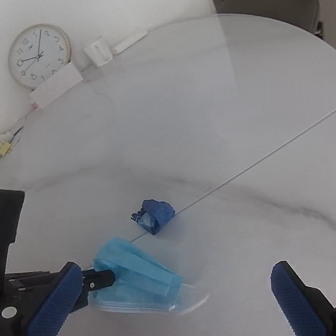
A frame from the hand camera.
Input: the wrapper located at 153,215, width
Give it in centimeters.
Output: Probably around 4 centimeters.
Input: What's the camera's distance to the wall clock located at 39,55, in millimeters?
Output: 599 millimeters.
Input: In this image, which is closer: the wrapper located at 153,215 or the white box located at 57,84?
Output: The wrapper is nearer the lens.
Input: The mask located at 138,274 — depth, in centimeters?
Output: Depth: 23 centimeters.
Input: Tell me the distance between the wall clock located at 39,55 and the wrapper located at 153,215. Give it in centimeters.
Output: Best guess: 79 centimeters.
